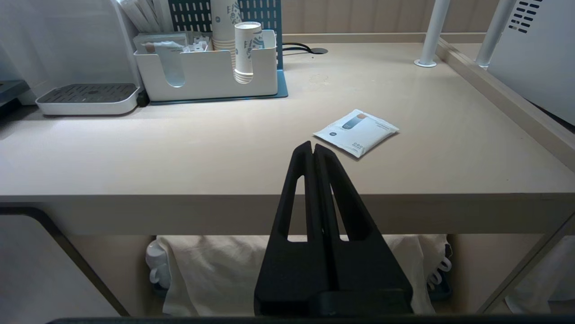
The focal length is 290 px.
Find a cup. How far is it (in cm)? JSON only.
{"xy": [248, 29], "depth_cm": 56.2}
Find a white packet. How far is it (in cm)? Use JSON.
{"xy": [356, 133], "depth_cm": 50.9}
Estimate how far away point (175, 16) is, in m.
0.60
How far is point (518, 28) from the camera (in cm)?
58.7
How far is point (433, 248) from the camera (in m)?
0.70
